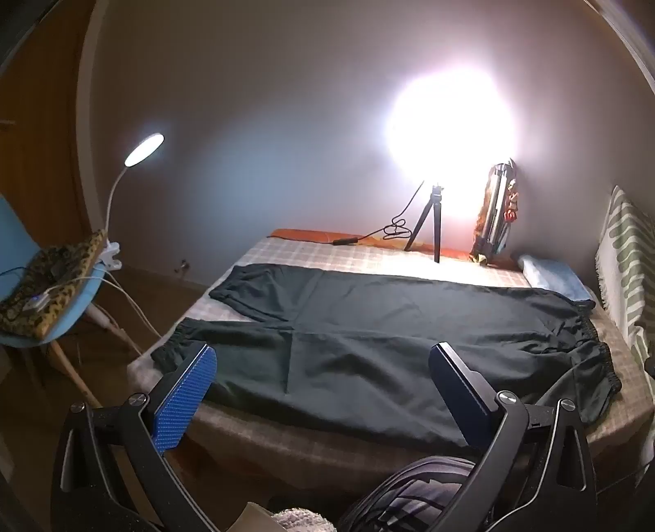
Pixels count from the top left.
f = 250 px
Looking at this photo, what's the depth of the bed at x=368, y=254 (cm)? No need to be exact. 64
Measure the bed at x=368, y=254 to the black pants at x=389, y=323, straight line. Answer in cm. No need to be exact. 27
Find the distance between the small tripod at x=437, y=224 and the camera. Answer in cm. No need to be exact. 60
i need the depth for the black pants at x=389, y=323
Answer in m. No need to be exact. 0.41
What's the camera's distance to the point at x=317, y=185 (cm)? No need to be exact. 70
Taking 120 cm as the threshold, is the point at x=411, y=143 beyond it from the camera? no
